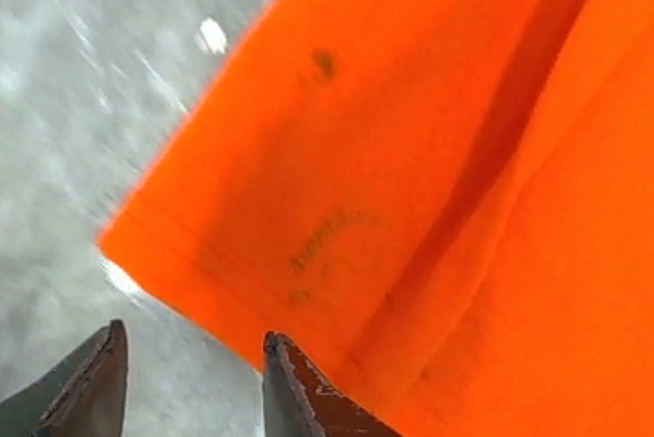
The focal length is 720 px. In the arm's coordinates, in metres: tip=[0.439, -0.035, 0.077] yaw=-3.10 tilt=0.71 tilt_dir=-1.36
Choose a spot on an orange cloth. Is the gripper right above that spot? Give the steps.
Orange cloth: at (499, 161)
Going straight down, the gripper lands at: (231, 288)
Gap right in the image ≈ 0.072 m
Gap up in the image ≈ 0.037 m
Image right, in the arm's axes = (cos(yaw), sin(yaw)) = (cos(-3.10), sin(-3.10)) = (-0.999, -0.042)
Image up, in the arm's axes = (-sin(yaw), cos(yaw)) = (0.042, -0.999)
Move = gap right * image right + gap up * image up = 0.072 * (-0.999, -0.042) + 0.037 * (0.042, -0.999) = (-0.070, -0.040) m
New position = tip + move = (0.439, -0.035) + (-0.070, -0.040) = (0.369, -0.075) m
Length of the move = sqrt((-0.070)^2 + (-0.040)^2) = 0.081 m
Lined up (within 0.02 m)? 0.081 >= 0.02, so no
